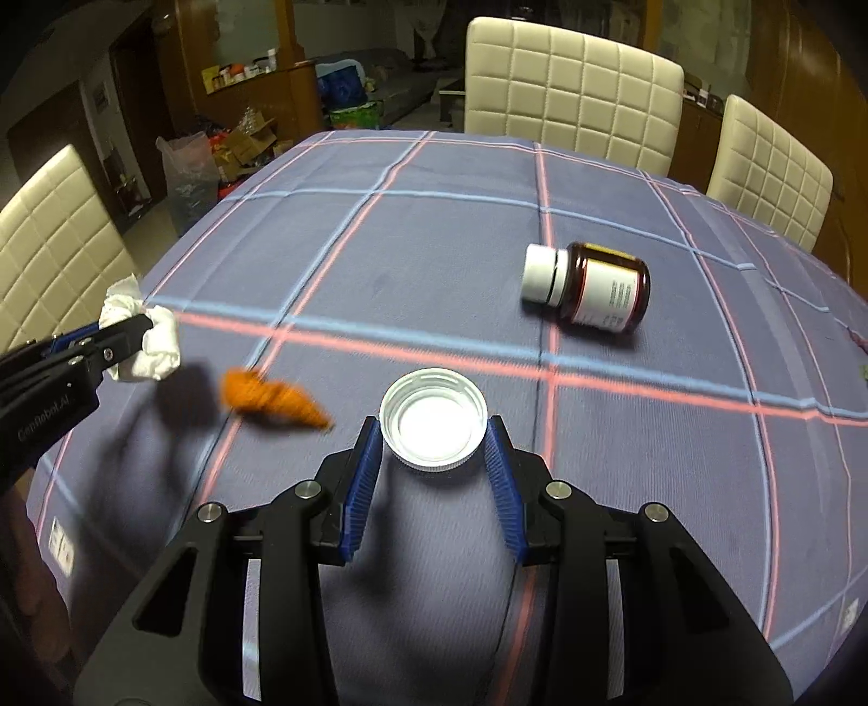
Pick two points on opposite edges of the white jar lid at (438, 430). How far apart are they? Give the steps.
Physical span ≈ 3.9 cm
Endpoints: (416, 370), (453, 468)
Apparent span = sqrt((453 - 416)^2 + (468 - 370)^2) = 105 px
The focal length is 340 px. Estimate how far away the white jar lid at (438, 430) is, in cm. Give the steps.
Depth = focal length * physical span / apparent span = 340 * 3.9 / 105 = 12.6 cm
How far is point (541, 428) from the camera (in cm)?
14.2
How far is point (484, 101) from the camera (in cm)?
44.6
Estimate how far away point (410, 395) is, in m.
0.126
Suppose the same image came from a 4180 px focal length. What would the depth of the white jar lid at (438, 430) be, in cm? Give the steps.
Depth = focal length * physical span / apparent span = 4180 * 3.9 / 105 = 155.3 cm
